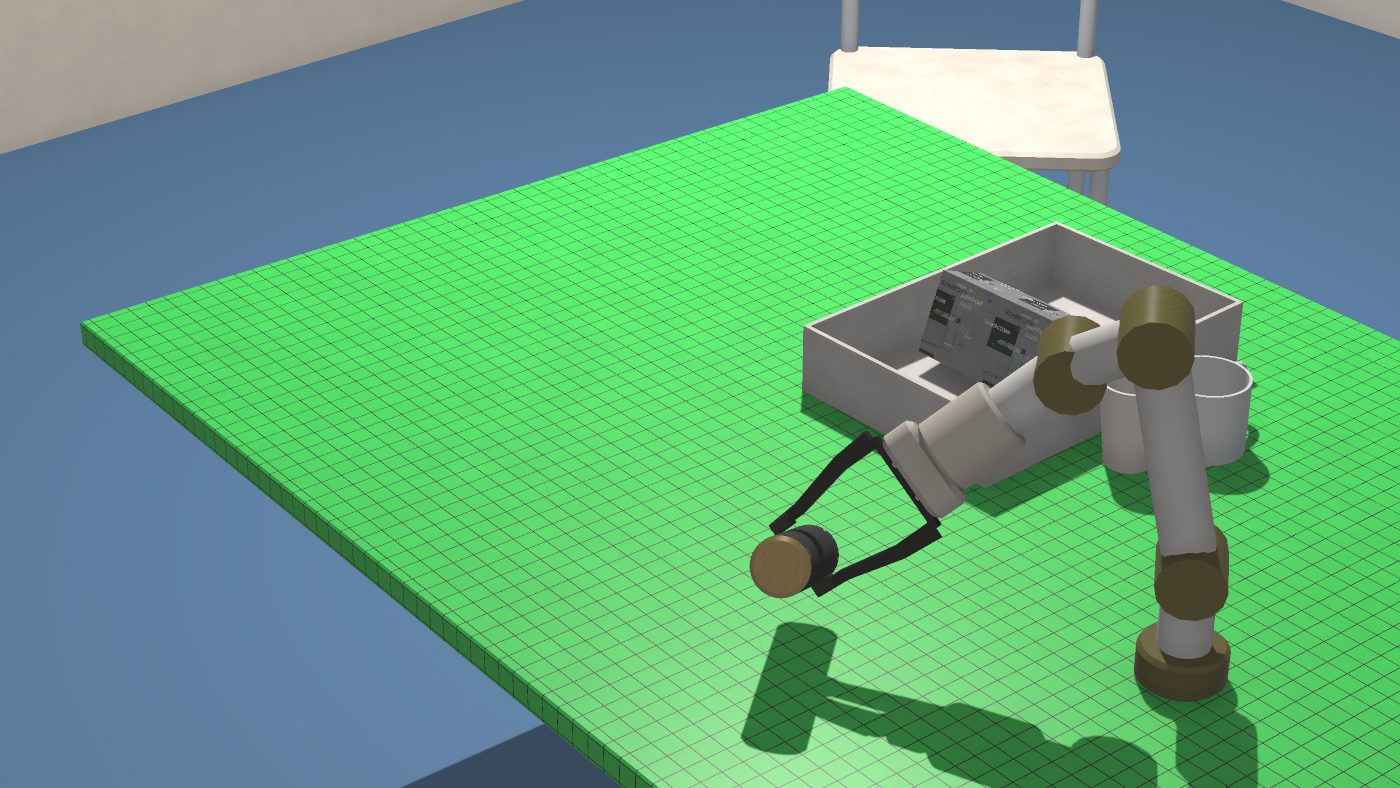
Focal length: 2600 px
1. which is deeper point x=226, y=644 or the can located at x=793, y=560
The farther one is point x=226, y=644.
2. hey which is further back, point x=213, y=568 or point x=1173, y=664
I think point x=213, y=568.
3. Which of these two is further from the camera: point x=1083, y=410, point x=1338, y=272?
Point x=1338, y=272 is further.
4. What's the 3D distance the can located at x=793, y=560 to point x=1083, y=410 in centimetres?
27 cm
